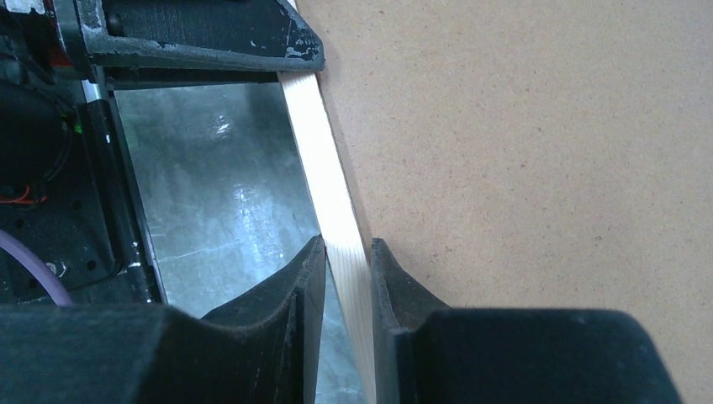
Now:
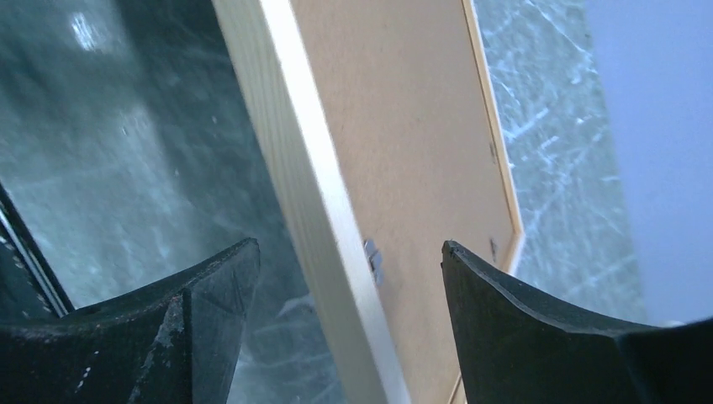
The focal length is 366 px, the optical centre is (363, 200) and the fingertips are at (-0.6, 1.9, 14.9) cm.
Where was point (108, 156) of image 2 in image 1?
[227, 237]
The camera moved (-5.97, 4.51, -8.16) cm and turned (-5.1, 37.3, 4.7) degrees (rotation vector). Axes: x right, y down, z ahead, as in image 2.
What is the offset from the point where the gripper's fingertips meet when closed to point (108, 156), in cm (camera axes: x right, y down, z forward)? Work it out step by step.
Match in image 1: (227, 237)
Lens distortion: small
Corrected for the turn = (227, 237) rotated by (5.1, -37.3, -4.7) degrees = (-204, 252)
Parallax in x = -204 - 108 = -312 px
Pixels from centre = -204 - 363 = -567 px
Depth = (focal length × move right - pixels from centre × move ahead) / parallax = (366 × (-5.97) - (-567) × (-8.16)) / (-312) = (-2185.02 - 4626.72) / (-312) = -6811.74 / (-312) = 21.8 cm
Right of the camera = (x - centre x) × depth / focal length = (108 - 363) × 21.8 / 366 = -15.2 cm
Down from the camera = (y - centre y) × depth / focal length = (156 - 200) × 21.8 / 366 = -2.6 cm
From the fingertips = (right, down, depth) - fingertips = (-15.2, -2.6, 21.8) - (-0.6, 1.9, 14.9) = (-14.6, -4.5, 6.9) cm
Would closing now pinch that exact spot? no
